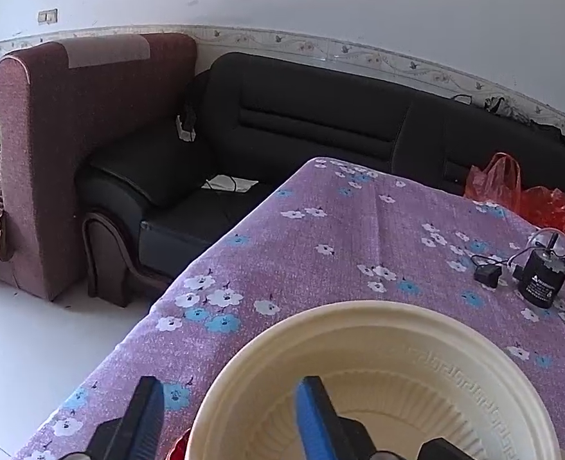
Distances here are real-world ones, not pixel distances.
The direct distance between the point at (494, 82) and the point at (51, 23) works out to eight feet.
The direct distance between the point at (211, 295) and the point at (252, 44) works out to five feet.
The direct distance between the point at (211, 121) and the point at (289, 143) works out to one foot.
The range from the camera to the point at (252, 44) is six feet.
